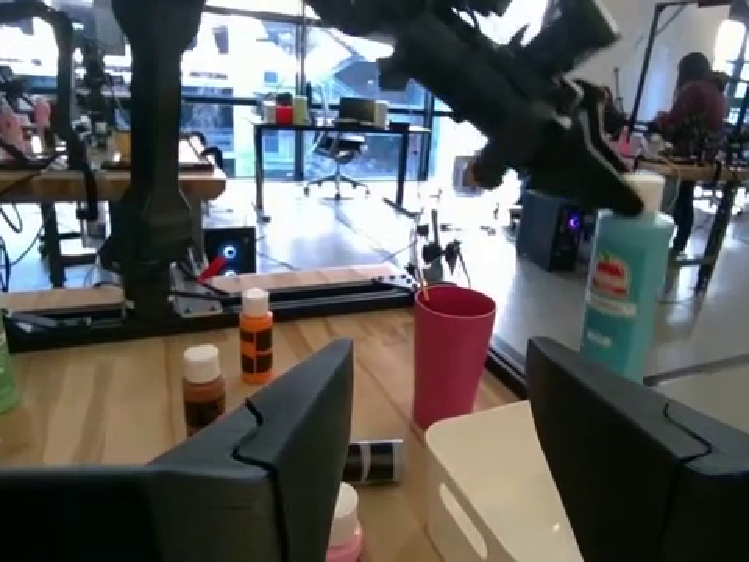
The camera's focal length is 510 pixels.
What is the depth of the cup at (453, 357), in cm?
48.1
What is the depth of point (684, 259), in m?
3.228
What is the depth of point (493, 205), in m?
4.848
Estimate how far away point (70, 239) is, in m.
2.684
